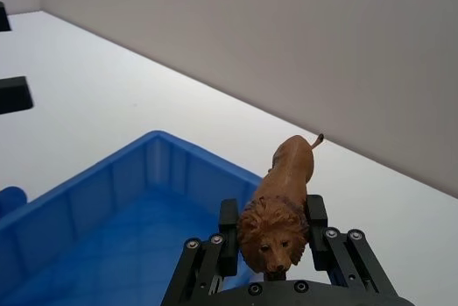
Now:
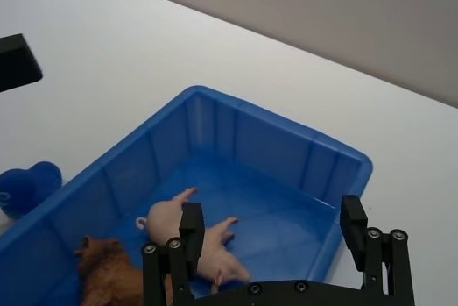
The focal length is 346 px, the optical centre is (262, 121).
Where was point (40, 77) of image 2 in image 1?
[31, 106]
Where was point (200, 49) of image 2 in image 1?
[169, 102]
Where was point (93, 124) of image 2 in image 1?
[63, 160]
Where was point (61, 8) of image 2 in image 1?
[49, 57]
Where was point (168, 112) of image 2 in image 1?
[130, 150]
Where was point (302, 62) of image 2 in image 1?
[258, 119]
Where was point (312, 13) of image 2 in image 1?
[269, 78]
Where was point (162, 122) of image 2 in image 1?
[123, 158]
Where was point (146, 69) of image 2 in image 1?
[118, 116]
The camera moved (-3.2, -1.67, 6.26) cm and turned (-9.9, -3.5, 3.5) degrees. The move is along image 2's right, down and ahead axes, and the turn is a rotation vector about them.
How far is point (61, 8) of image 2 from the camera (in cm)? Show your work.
In image 1: (49, 57)
Lens distortion: small
Without the rotation = (49, 57) rotated by (9.9, 3.5, -3.5) degrees = (63, 9)
Shift in x = 63 − 61 = 2 px, too small to triangulate
Estimated depth ≈ 56.5 cm
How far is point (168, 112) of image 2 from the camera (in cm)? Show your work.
In image 1: (130, 150)
Lens distortion: small
Without the rotation = (130, 150) rotated by (9.9, 3.5, -3.5) degrees = (154, 97)
Shift in y = 97 − 112 = -15 px
Pixels from centre = 97 − 121 = -24 px
Depth = (focal length × move down − pixels from centre × move ahead) ÷ shift = (346 × (-1.67) − (-24) × 6.26) ÷ (-15) = (-577.82 − (-150.24)) ÷ (-15) = -427.58 ÷ (-15) = 28.5 cm
